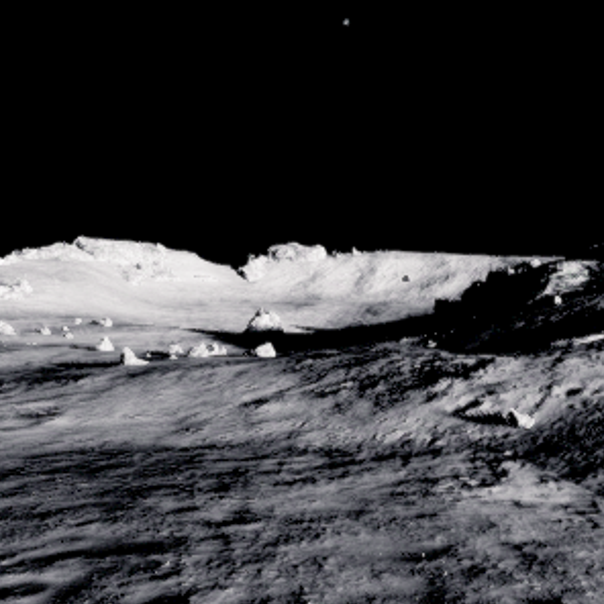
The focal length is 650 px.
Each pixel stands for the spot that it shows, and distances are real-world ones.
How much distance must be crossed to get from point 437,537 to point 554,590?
7.48ft

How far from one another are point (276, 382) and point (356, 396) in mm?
4248

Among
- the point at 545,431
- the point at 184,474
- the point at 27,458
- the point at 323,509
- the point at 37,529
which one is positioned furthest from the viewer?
the point at 545,431

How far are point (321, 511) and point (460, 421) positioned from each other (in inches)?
451

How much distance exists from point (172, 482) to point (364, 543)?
5.15 m

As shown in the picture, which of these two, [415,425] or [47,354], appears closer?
[415,425]

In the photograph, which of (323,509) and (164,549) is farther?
(323,509)

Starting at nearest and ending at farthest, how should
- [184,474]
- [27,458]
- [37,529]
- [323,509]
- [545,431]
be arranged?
1. [37,529]
2. [323,509]
3. [184,474]
4. [27,458]
5. [545,431]

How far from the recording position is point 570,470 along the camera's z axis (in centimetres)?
1677

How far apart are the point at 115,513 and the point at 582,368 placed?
21650mm

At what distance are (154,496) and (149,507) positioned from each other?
797 millimetres

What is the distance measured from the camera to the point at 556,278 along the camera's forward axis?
55462 mm

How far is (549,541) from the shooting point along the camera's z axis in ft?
32.9

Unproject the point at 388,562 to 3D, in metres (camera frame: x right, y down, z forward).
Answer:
(1.11, 3.46, 8.49)

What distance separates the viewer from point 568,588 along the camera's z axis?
7.80 m

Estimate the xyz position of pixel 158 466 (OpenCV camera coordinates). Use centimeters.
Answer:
(-347, 398, 1499)

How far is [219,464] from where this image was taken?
15451 mm

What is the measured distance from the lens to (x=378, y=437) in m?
20.1

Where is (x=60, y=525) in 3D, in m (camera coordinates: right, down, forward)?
(-3.77, 3.51, 9.48)

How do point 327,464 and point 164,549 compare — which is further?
point 327,464

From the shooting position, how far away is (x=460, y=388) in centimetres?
2520

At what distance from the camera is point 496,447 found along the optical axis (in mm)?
19211

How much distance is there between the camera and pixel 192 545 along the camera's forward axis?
8.73 metres
